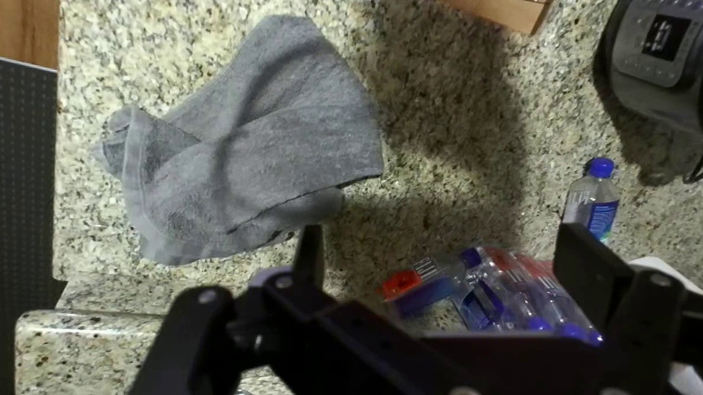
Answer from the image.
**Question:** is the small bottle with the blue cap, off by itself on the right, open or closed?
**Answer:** closed, cap on

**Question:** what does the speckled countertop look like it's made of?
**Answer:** granite or similar stone

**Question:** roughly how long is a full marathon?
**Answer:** about 42.2 km

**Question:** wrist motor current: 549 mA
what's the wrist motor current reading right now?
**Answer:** the wrist motor current is 549 mA.

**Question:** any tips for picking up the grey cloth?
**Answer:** pinch a raised fold and lift

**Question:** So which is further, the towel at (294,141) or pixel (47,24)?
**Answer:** Pixel (47,24) is more distant.

